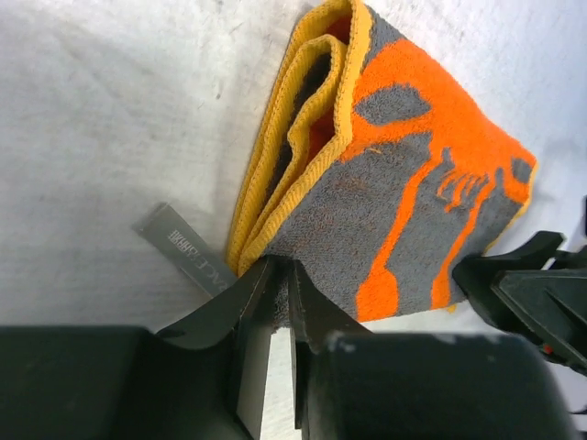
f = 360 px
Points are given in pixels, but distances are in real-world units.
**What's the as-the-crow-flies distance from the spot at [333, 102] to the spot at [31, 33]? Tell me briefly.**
They're about 8.1 centimeters apart.

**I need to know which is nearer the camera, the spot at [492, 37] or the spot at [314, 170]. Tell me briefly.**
Closer: the spot at [314, 170]

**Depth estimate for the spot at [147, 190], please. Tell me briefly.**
11.1 centimeters, roughly.

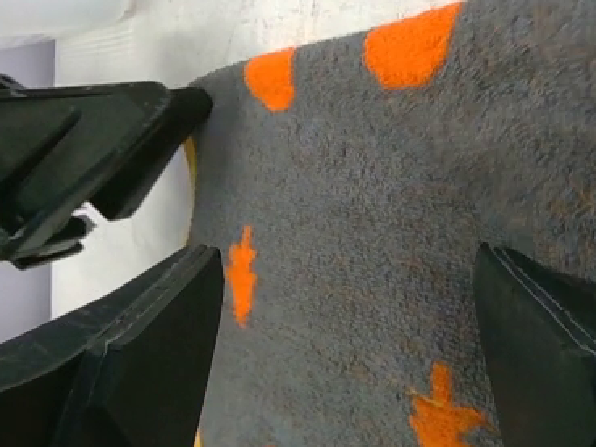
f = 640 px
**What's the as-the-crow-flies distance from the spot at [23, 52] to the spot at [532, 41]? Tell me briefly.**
They're about 64.9 centimeters apart.

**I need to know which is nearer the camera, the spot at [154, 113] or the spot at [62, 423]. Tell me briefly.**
Closer: the spot at [62, 423]

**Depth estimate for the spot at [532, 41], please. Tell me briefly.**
12.5 centimeters, roughly.

